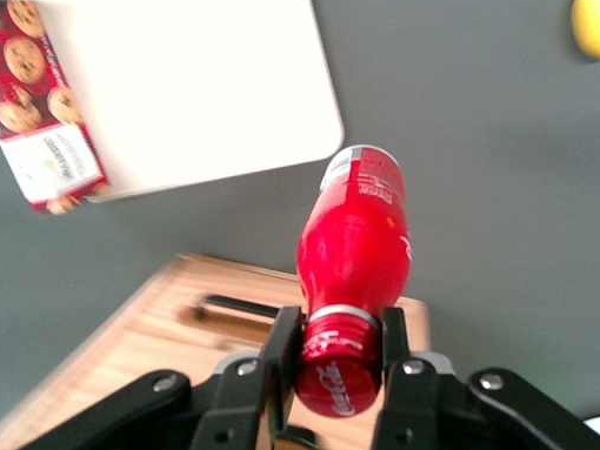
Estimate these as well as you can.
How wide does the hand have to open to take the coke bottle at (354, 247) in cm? Roughly 4.3 centimetres
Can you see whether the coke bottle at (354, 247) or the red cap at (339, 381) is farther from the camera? The coke bottle
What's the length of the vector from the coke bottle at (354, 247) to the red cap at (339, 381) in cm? Roughly 5.4 centimetres
